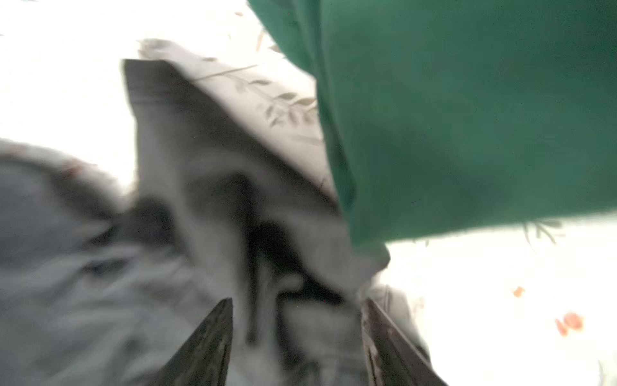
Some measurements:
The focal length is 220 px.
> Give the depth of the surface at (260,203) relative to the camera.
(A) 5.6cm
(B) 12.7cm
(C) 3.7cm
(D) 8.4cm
B
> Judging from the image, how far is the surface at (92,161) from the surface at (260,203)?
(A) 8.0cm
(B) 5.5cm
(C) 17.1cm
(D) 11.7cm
D
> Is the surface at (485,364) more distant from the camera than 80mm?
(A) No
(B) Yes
B
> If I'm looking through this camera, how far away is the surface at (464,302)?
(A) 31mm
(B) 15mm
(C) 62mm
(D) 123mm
D
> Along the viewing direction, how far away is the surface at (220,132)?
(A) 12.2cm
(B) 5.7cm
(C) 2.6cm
A
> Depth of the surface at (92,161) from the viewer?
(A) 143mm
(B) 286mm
A
